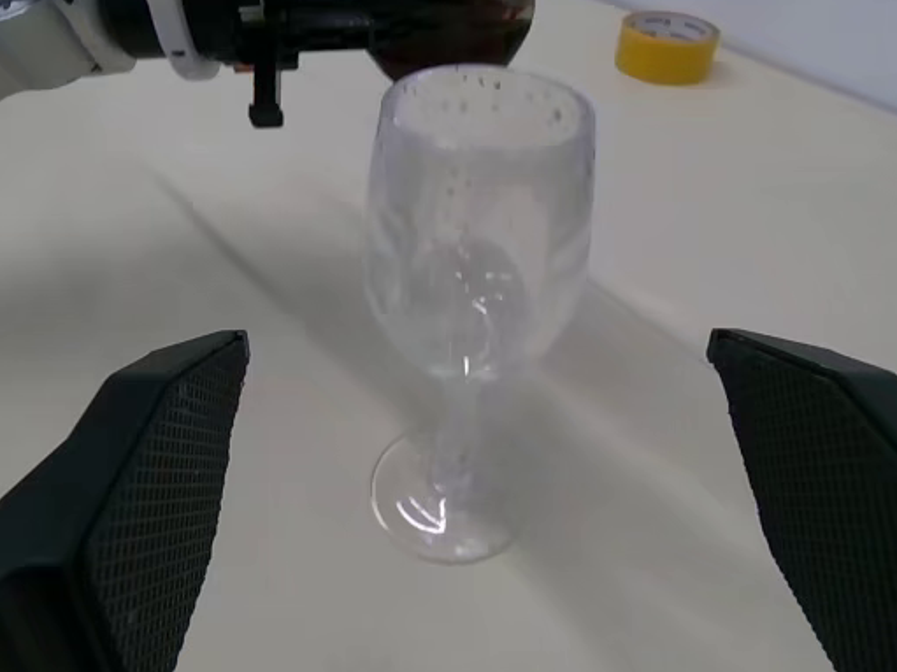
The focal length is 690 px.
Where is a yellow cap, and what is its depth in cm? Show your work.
Pixel: (666, 48)
Edges: (620, 40), (714, 56)
Apparent size = √((714 - 620)² + (56 - 40)²) = 95 px
True size ≈ 8.5 cm
Distance = focal length · true size / apparent size = 690 · 8.5 / 95 = 61.7 cm
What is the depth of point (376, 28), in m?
0.270
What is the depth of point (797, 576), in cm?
8.0
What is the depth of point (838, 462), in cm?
7.3
